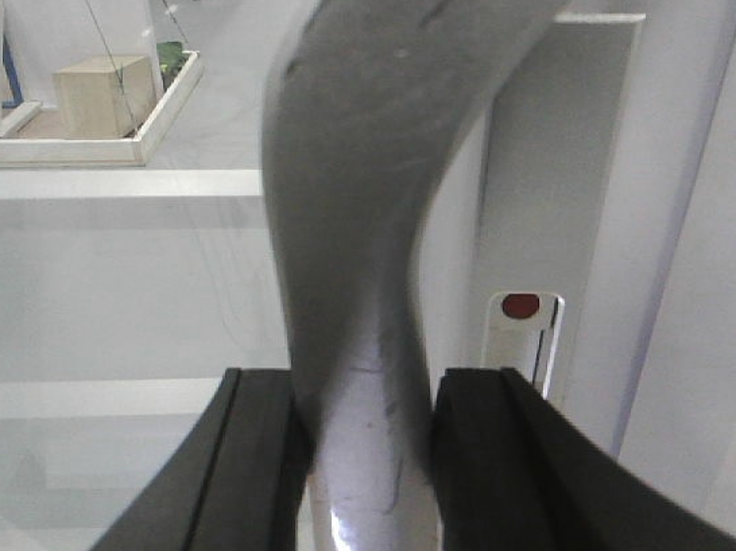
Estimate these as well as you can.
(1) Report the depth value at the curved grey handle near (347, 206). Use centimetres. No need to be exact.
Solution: The depth is 7 cm.
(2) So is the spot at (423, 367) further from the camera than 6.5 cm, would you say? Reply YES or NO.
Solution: YES
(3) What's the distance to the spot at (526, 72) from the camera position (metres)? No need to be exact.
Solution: It's 0.17 m away.
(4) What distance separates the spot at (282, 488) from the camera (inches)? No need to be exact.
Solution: About 3 in.
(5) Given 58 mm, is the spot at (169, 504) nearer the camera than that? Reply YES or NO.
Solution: NO
